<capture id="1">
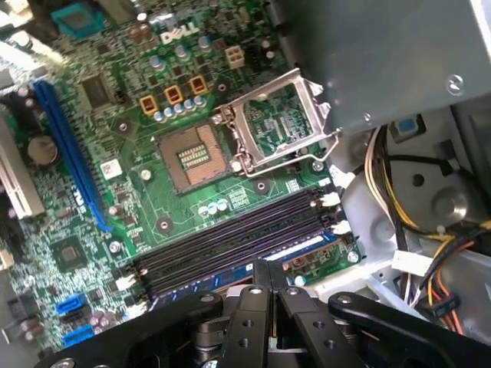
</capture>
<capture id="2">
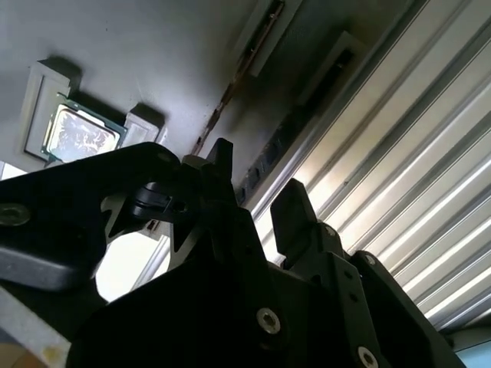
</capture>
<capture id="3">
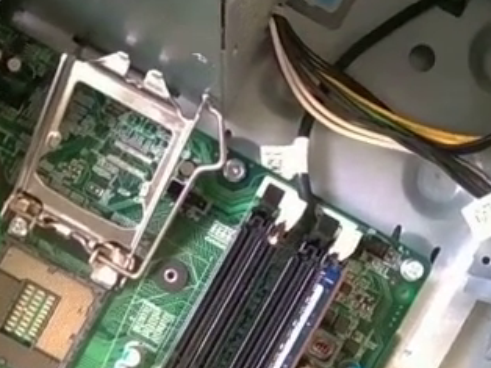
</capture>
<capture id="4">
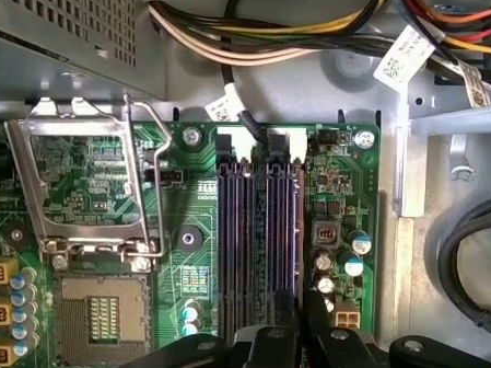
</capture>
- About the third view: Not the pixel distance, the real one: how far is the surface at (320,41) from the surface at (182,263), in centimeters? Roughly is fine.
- 10 cm or so.
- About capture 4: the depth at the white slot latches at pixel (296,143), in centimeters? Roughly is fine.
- Around 16 cm.
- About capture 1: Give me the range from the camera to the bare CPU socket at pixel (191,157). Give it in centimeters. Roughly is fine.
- About 22 cm.
